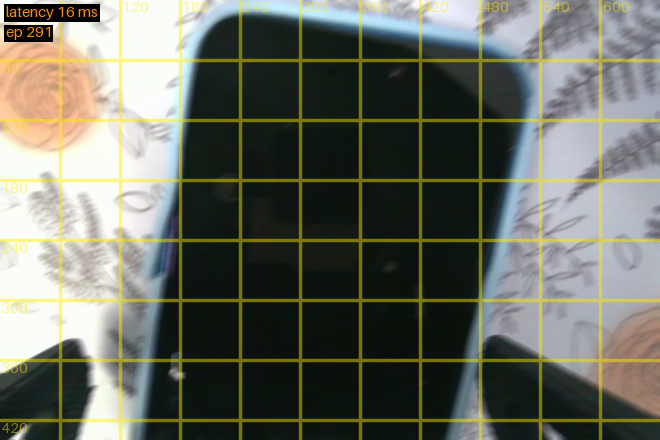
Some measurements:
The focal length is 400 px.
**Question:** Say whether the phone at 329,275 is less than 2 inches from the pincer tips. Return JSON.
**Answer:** {"result": true}

